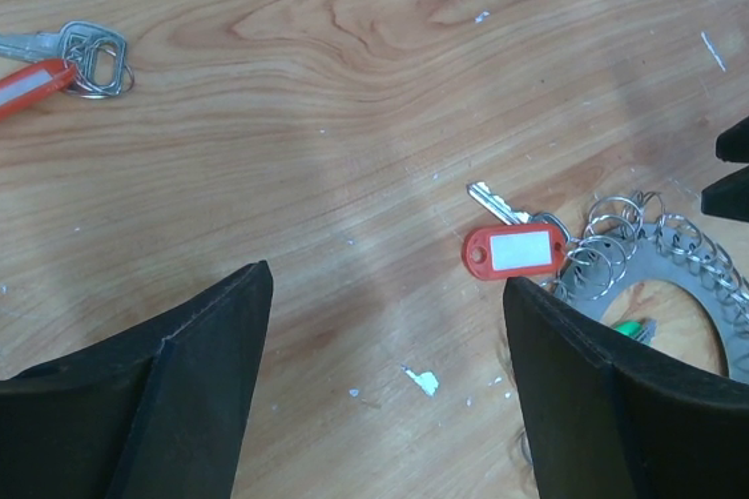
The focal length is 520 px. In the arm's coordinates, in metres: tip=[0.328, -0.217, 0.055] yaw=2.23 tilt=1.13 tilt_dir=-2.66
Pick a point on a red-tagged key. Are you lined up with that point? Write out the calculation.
Red-tagged key: pixel (37, 80)
Going straight down, the gripper lands at: (341, 293)
Gap right in the image ≈ -0.103 m
Gap up in the image ≈ 0.057 m
Image right, in the arm's axes = (cos(yaw), sin(yaw)) = (cos(2.23), sin(2.23)) = (-0.612, 0.790)
Image up, in the arm's axes = (-sin(yaw), cos(yaw)) = (-0.790, -0.612)
Move = gap right × image right + gap up × image up = -0.103 × (-0.612, 0.790) + 0.057 × (-0.790, -0.612) = (0.018, -0.116) m
Goal = tip + move = (0.328, -0.217) + (0.018, -0.116) = (0.346, -0.333) m
Distance to move = √(0.018² + (-0.116)²) = 0.117 m
Lined up (within 0.02 m)? 0.117 ≥ 0.02, so no
